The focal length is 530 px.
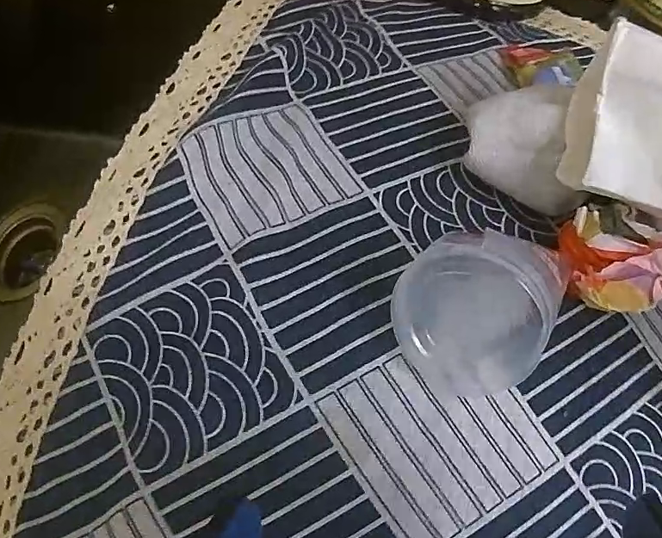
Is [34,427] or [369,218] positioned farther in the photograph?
[369,218]

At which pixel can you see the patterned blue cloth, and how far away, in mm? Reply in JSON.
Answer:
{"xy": [358, 425], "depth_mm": 196}

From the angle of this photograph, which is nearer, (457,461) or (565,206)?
(457,461)

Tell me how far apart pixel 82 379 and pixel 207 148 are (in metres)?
0.125

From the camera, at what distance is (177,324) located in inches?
8.45

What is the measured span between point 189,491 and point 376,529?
0.234 feet

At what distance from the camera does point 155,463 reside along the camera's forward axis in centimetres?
18.6

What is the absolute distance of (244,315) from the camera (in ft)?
0.714

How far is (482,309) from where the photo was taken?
18.0 centimetres

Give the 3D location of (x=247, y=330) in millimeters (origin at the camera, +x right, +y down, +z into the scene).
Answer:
(-34, 24, 214)

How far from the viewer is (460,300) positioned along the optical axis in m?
0.182

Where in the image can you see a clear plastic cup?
(474,326)

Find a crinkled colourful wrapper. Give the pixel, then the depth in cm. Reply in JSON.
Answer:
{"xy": [625, 275], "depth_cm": 20.1}

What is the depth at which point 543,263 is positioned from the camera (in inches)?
7.20

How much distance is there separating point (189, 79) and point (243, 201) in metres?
0.099

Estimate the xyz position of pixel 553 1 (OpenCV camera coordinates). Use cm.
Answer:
(15.8, -21.9, 35.5)

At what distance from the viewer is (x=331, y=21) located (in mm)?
318

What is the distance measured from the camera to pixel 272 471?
0.611 ft

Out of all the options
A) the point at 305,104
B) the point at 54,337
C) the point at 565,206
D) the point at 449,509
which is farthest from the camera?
the point at 305,104

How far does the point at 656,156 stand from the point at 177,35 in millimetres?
360
